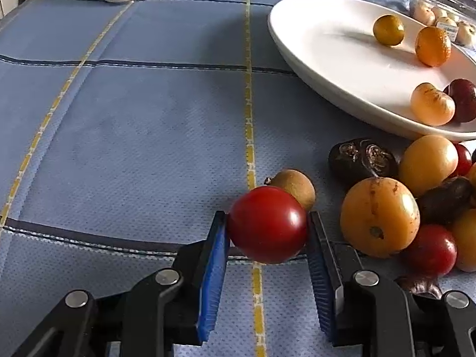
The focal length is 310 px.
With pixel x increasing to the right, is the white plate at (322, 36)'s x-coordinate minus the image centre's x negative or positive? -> positive
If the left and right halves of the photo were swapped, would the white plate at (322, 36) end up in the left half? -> yes
